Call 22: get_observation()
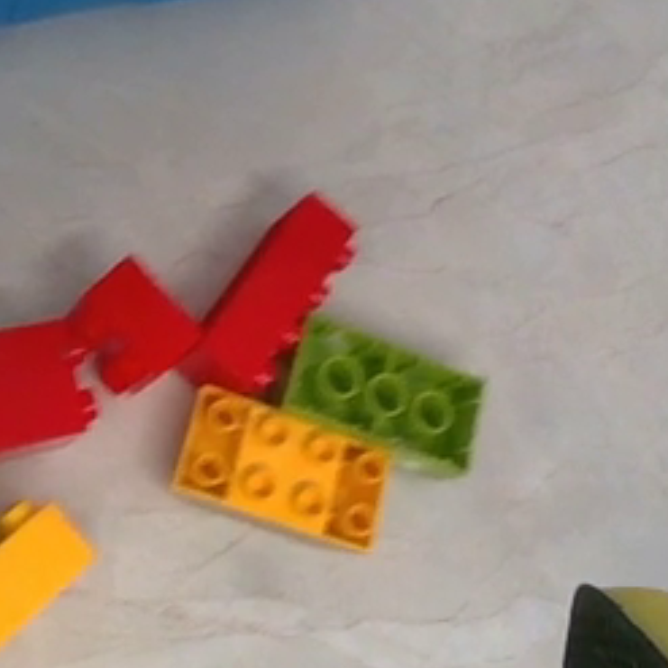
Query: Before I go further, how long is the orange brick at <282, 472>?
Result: At full length, the orange brick at <282, 472> measures close to 6.3 centimeters.
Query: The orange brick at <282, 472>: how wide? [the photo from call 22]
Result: For the orange brick at <282, 472>, the width is 3.2 centimeters.
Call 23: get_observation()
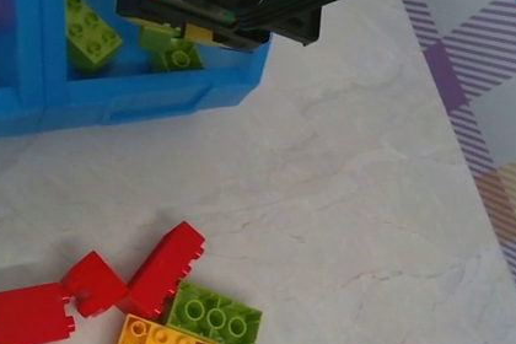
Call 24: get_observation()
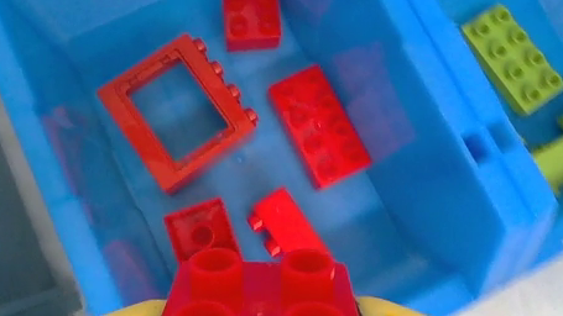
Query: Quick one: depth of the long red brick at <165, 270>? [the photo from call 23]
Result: The scene depth at the long red brick at <165, 270> is 29.7 centimeters.
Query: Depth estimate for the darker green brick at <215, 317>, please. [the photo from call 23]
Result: From the lens, the darker green brick at <215, 317> is about 32.2 centimeters away.
